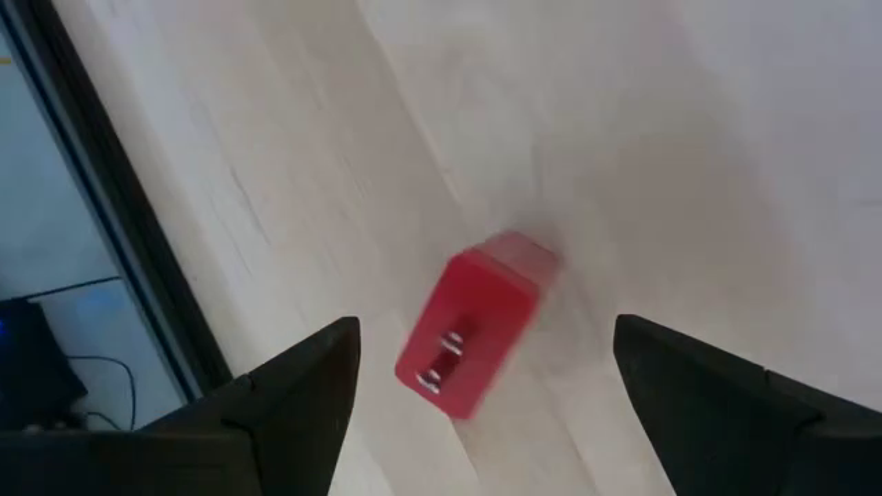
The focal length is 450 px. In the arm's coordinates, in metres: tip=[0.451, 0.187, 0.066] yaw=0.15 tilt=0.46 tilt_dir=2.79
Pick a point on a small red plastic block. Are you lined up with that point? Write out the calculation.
Small red plastic block: at (474, 331)
Spot straight below the gripper: (499, 318)
Gap right in the image ≈ -0.007 m
Gap up in the image ≈ -0.005 m
Image right, in the arm's axes = (cos(yaw), sin(yaw)) = (cos(0.15), sin(0.15)) = (0.989, 0.149)
Image up, in the arm's axes = (-sin(yaw), cos(yaw)) = (-0.149, 0.989)
Move = gap right × image right + gap up × image up = -0.007 × (0.989, 0.149) + (-0.005) × (-0.149, 0.989) = (-0.006, -0.006) m
Goal = tip + move = (0.451, 0.187) + (-0.006, -0.006) = (0.445, 0.181) m
Distance to move = √((-0.006)² + (-0.006)²) = 0.008 m
Lined up (within 0.02 m)? 0.008 < 0.02, so yes
